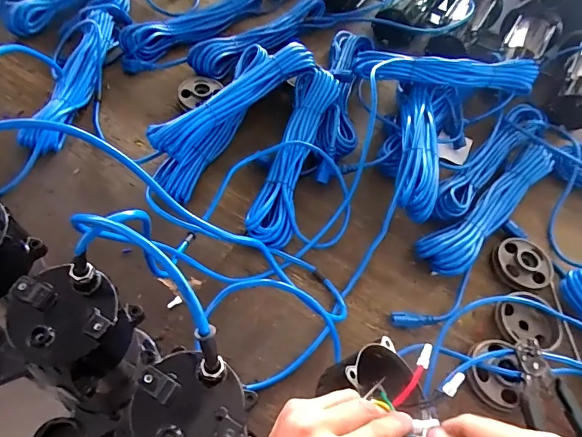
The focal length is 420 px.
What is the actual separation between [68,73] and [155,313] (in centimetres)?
45.1

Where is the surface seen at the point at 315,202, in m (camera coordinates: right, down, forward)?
(0.042, -0.028, 0.733)

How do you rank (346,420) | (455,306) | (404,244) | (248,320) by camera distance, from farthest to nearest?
(404,244), (455,306), (248,320), (346,420)

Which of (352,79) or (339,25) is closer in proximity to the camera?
(352,79)

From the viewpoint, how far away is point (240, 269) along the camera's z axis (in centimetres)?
66.4

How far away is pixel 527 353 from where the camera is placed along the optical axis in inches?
23.00

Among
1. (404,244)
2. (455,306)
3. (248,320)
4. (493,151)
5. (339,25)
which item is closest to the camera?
(248,320)

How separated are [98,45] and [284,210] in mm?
489

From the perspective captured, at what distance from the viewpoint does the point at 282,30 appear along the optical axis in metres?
0.907

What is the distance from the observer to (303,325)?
2.027ft

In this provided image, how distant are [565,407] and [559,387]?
25mm

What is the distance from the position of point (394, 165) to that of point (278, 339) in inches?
14.11

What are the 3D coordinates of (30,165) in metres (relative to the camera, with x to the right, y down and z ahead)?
(-0.410, -0.083, 0.644)

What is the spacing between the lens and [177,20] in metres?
0.869

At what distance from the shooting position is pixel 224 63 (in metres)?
0.832

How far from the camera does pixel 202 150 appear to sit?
2.270 feet

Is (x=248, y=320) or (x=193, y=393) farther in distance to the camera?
(x=248, y=320)

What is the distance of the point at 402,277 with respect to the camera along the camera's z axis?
672 millimetres

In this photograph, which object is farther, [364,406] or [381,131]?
[381,131]

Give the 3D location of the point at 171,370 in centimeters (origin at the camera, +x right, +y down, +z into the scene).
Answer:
(-9.4, 11.8, 32.5)

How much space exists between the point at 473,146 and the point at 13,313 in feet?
2.680

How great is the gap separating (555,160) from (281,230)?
0.540 metres

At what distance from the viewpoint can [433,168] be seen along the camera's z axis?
670 millimetres
